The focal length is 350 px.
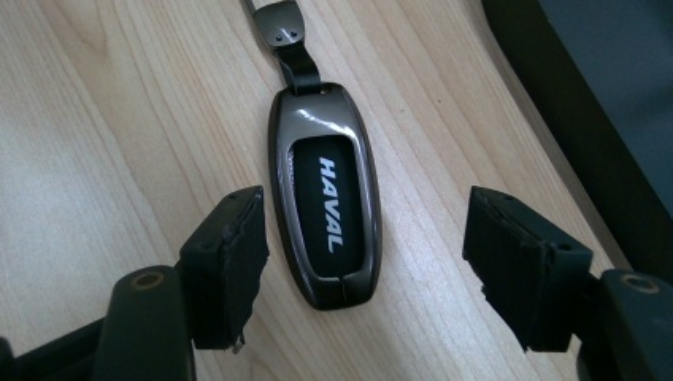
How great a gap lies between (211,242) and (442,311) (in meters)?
0.114

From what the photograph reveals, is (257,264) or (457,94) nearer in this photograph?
(257,264)

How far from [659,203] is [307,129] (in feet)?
0.458

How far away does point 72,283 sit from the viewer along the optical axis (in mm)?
134

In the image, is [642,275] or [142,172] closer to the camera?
[642,275]

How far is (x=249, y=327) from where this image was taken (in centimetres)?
13.9

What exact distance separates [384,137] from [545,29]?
0.078 meters

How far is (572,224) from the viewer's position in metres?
0.159

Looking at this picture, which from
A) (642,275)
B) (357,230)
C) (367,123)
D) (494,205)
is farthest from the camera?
(367,123)

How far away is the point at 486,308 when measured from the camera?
15.0 centimetres

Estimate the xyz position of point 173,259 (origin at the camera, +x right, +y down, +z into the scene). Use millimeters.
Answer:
(-65, 28, 139)

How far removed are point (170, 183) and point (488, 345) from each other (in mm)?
151

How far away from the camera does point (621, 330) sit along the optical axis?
2.15 inches

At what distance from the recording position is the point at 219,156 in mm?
146

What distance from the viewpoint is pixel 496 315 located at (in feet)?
0.492

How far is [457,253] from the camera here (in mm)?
152

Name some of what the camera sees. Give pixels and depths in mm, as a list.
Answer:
- car key [327,208]: 134 mm

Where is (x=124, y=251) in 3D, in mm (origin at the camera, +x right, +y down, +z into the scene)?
(-85, 25, 137)
